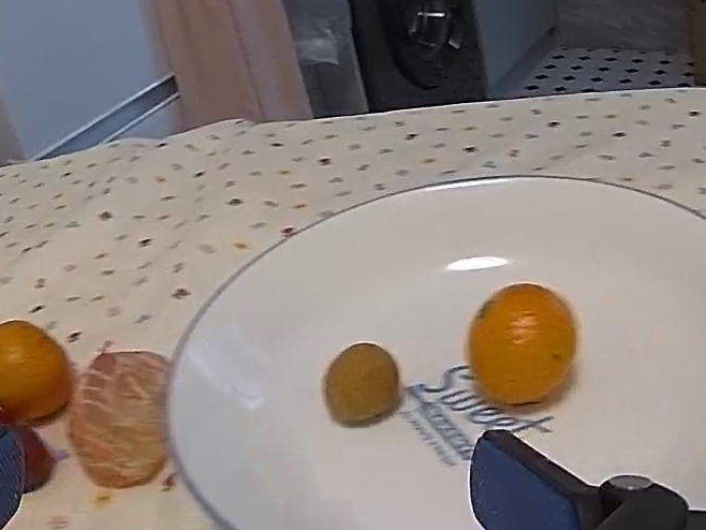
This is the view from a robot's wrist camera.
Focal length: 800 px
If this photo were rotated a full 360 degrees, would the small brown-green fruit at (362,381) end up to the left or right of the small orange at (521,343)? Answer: left
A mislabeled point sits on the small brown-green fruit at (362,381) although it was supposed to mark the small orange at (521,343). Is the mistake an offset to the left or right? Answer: left
